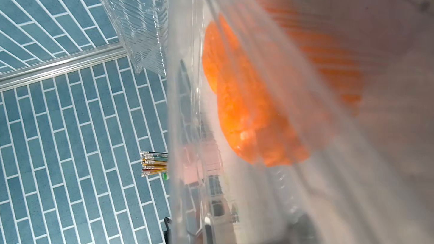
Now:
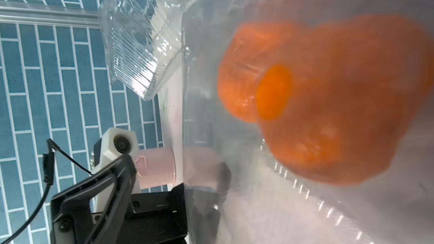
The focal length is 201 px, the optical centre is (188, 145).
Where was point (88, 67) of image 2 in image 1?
[133, 88]
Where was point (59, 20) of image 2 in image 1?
[106, 56]
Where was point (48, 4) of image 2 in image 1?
[96, 46]
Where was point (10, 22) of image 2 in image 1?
[74, 70]
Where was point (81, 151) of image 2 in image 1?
[138, 162]
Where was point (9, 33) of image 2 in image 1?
[75, 79]
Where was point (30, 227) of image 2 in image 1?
[107, 235]
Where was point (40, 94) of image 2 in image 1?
[100, 120]
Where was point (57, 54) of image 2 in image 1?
[109, 84]
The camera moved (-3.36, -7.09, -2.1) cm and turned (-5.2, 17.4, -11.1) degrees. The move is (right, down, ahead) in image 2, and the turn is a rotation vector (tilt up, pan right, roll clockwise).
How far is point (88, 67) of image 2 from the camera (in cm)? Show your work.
Match in image 1: (133, 88)
Lens distortion: small, but non-square pixels can throw off triangulation
Depth ≈ 57.5 cm
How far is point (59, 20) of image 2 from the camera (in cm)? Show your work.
Match in image 1: (106, 56)
Lens distortion: small, but non-square pixels can throw off triangulation
Depth ≈ 52.9 cm
